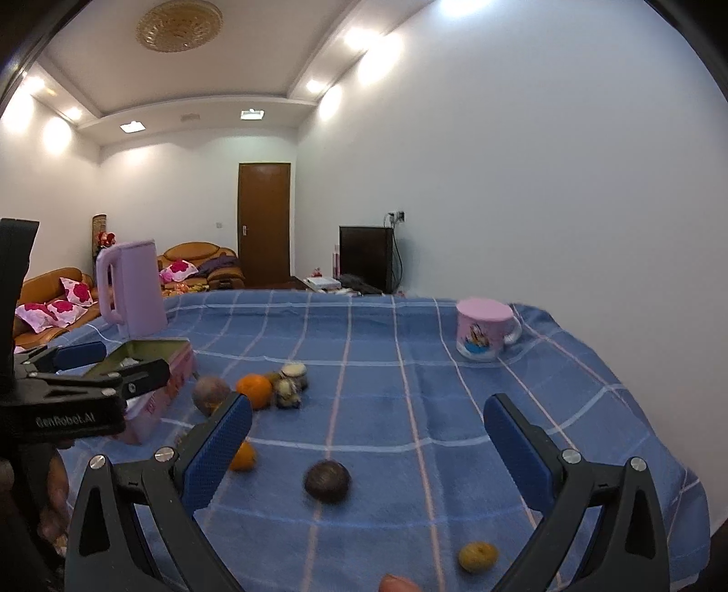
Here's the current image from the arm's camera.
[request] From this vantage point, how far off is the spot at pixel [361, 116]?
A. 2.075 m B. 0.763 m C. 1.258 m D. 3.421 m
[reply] A
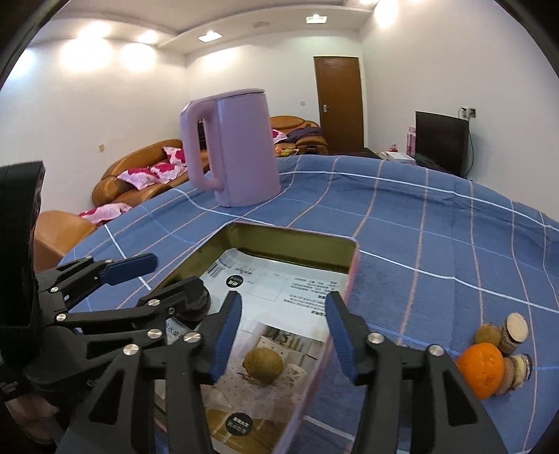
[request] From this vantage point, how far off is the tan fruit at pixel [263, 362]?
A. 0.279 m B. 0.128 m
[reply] B
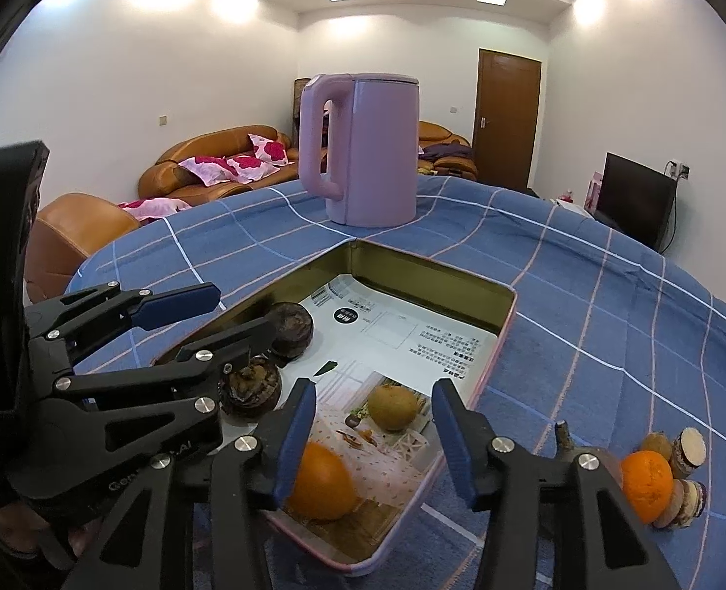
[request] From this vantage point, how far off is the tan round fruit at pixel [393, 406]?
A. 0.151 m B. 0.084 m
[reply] A
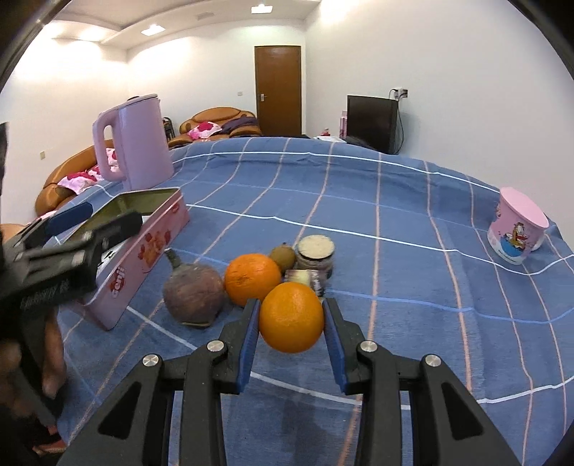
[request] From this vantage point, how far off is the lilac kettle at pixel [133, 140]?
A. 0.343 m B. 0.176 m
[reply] A
